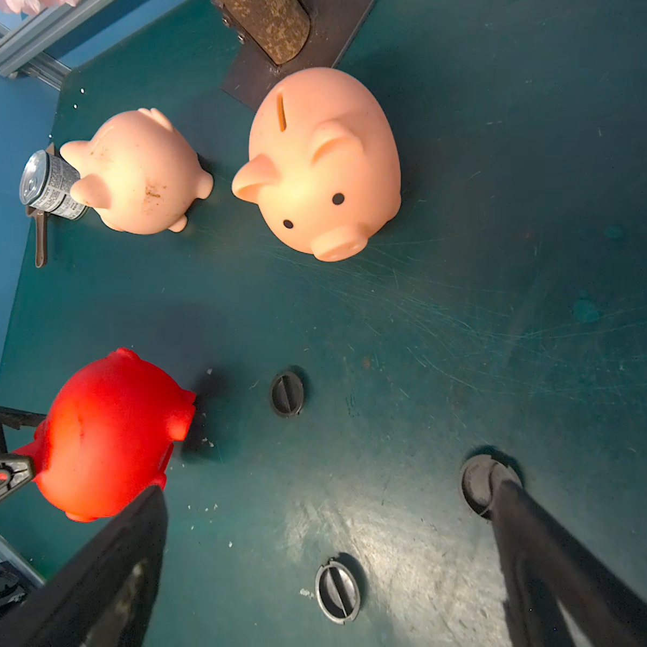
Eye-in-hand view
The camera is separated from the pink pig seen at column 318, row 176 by 21.1 cm.
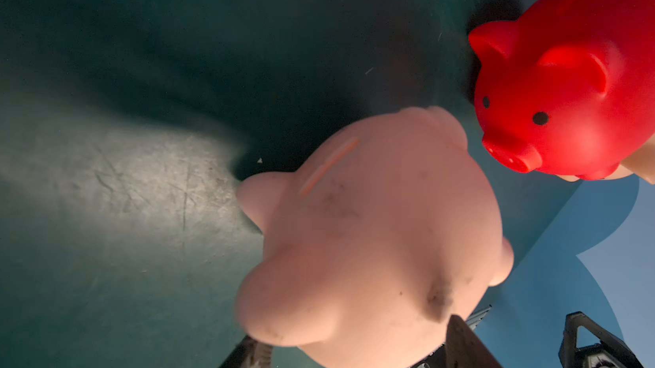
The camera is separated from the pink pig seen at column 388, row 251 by 9.2 cm.
